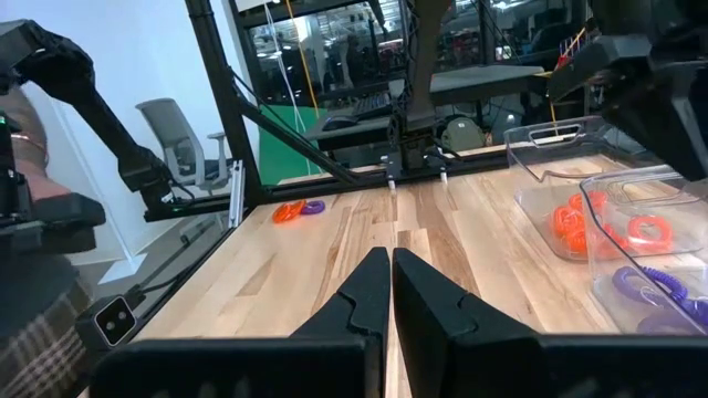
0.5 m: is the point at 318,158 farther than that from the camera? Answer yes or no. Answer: yes
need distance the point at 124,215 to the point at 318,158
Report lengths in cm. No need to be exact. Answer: 256 cm
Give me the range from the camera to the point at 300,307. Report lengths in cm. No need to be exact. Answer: 42 cm
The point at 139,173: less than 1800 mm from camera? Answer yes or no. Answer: yes
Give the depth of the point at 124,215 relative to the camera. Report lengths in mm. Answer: 2693 mm
